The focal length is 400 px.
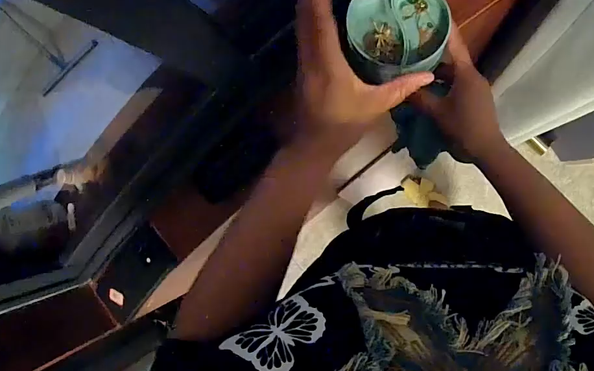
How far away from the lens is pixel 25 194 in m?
0.478

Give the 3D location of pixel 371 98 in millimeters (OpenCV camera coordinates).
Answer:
(61, -73, 323)

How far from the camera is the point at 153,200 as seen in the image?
49.9cm

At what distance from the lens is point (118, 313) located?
1.815 feet

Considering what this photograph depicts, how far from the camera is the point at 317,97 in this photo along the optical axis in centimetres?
31.8

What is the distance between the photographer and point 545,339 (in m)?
0.170

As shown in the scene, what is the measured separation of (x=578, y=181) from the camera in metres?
1.196

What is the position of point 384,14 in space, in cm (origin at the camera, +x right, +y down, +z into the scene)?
(8.3, -17.3, 36.8)

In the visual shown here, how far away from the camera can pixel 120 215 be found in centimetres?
49.9

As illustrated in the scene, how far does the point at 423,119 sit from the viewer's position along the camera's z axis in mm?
422

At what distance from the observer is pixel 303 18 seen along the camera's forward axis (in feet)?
1.000
